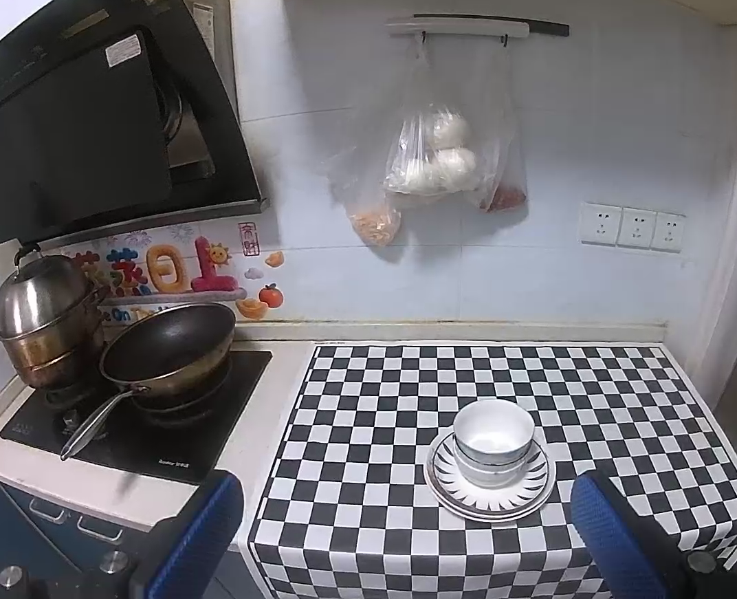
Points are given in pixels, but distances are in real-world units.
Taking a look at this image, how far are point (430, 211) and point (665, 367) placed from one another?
2.115ft

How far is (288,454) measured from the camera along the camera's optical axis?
2.211ft

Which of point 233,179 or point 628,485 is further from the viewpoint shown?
point 233,179

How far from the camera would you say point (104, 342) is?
93.0 centimetres

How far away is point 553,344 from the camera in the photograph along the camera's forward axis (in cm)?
90.9

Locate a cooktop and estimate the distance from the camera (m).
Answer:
[184,433], 0.729 m

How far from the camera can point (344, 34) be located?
683 mm

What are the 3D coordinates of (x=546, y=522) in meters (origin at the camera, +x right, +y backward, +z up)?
(0.254, -0.503, -0.315)

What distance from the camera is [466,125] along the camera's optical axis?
66.8cm

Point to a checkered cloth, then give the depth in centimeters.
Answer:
(574,393), 74.5 centimeters

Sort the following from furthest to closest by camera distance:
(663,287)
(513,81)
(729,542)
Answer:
(663,287)
(513,81)
(729,542)

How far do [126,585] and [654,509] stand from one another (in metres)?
0.692

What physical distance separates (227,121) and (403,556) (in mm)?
732

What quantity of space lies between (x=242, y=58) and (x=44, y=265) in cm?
62.3

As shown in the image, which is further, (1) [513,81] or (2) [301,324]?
(2) [301,324]

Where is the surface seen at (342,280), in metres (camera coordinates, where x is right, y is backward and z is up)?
(-0.059, -0.939, 0.042)

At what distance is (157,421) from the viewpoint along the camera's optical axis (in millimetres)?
761

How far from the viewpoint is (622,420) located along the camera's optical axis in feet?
2.179

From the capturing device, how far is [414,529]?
52.4cm
